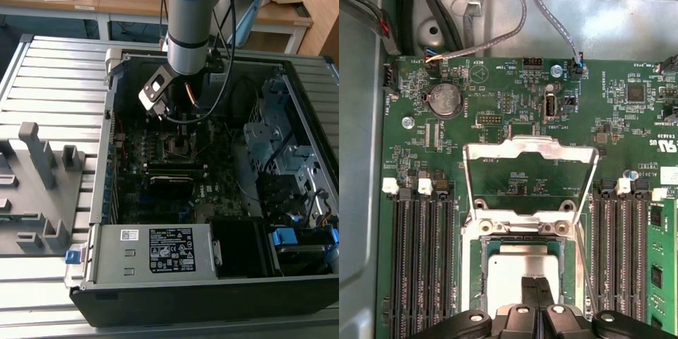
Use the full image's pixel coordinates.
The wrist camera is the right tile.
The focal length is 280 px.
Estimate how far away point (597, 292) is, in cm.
17.3
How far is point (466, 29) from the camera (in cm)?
19.7
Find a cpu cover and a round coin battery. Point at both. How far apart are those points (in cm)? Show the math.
Cpu cover: pixel (498, 150), depth ~ 12.4 cm
Round coin battery: pixel (443, 99), depth ~ 17.3 cm
Difference across the image ~ 5.2 cm
Depth difference = 17.3 - 12.4 = 4.9 cm
Distance = sqrt(difference across the image**2 + depth difference**2) = sqrt(5.2**2 + 4.9**2) = 7.1 cm
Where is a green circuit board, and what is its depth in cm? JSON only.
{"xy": [625, 114], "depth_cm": 18.0}
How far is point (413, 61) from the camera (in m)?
0.180
